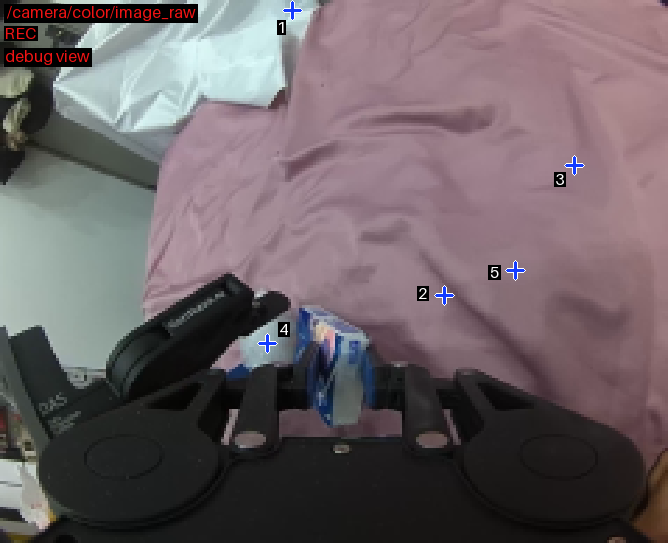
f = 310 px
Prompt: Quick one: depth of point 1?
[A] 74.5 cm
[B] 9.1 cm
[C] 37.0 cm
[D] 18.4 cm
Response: [C]

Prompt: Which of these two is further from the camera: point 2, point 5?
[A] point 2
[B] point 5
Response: [A]

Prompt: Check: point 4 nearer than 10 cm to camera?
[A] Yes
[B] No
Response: [B]

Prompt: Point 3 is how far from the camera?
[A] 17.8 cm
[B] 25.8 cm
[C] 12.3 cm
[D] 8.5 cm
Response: [C]

